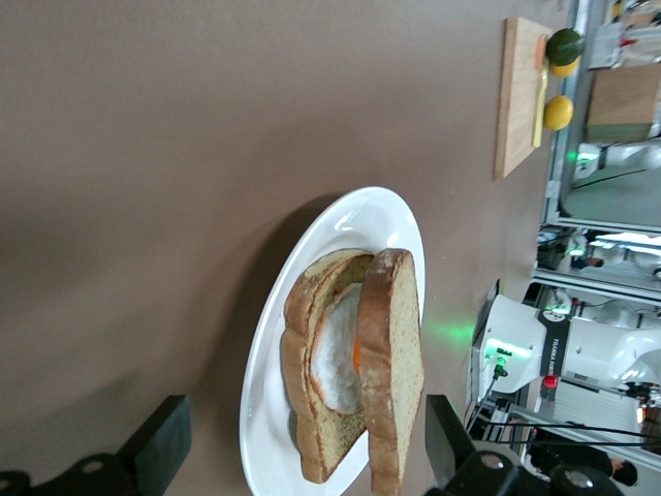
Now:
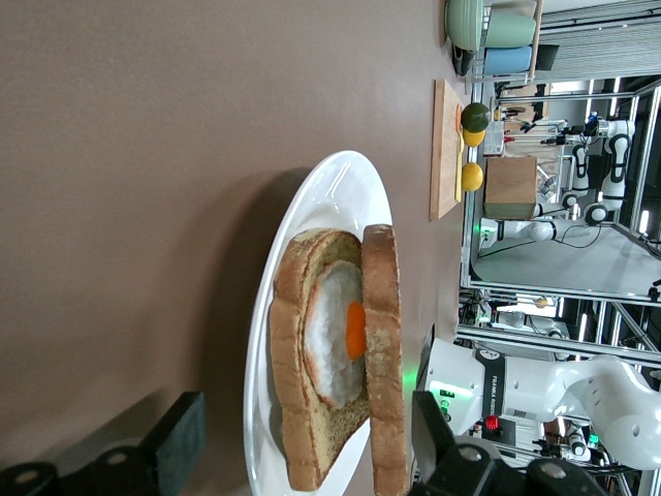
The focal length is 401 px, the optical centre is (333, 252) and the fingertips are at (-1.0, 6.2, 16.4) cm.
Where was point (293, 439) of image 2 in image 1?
[305, 442]
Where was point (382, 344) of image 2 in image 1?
[373, 382]
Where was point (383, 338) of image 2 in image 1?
[374, 377]
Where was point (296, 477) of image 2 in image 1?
[307, 472]
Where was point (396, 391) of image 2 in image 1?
[387, 419]
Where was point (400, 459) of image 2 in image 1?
[392, 470]
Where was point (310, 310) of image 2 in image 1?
[316, 341]
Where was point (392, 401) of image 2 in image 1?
[385, 426]
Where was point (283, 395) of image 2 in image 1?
[296, 407]
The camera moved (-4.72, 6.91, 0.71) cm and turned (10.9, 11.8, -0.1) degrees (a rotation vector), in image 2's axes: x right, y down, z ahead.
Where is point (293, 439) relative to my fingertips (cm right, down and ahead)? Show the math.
Same point in image 1: (305, 442)
Lens distortion: small
Corrected for the turn = (305, 442) rotated by (-10.9, -11.8, 0.1) degrees = (210, 557)
Shift in y = 557 - 439 = 118 px
Pixels from centre = 557 - 252 = 305 px
Depth = (focal length * move down - pixels from centre * move ahead) / shift = (401 * 6.91 - 305 * 0.71) / 118 = (2770.91 - 216.55) / 118 = 2554.36 / 118 = 21.6 cm
Right of the camera = (x - centre x) * depth / focal length = (293 - 333) * 21.6 / 401 = -2.2 cm
Down from the camera = (y - centre y) * depth / focal length = (439 - 252) * 21.6 / 401 = 10.1 cm
From the fingertips = (right, down, depth) - fingertips = (-2.2, 10.1, 21.6) - (-1.0, 6.2, 16.4) = (-1.2, 3.9, 5.2) cm
Between the fingers? no
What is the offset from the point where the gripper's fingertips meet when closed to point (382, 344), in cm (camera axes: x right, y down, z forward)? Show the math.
Same point in image 1: (373, 382)
Lens distortion: small
Corrected for the turn = (373, 382) rotated by (-10.9, -11.8, 0.1) degrees = (289, 473)
Shift in y = 473 - 344 = 129 px
Pixels from centre = 473 - 252 = 221 px
Depth = (focal length * move down - pixels from centre * move ahead) / shift = (401 * 6.91 - 221 * 0.71) / 129 = (2770.91 - 156.91) / 129 = 2614 / 129 = 20.3 cm
Right of the camera = (x - centre x) * depth / focal length = (382 - 333) * 20.3 / 401 = 2.5 cm
Down from the camera = (y - centre y) * depth / focal length = (344 - 252) * 20.3 / 401 = 4.7 cm
From the fingertips = (right, down, depth) - fingertips = (2.5, 4.7, 20.3) - (-1.0, 6.2, 16.4) = (3.5, -1.5, 3.9) cm
Between the fingers? no
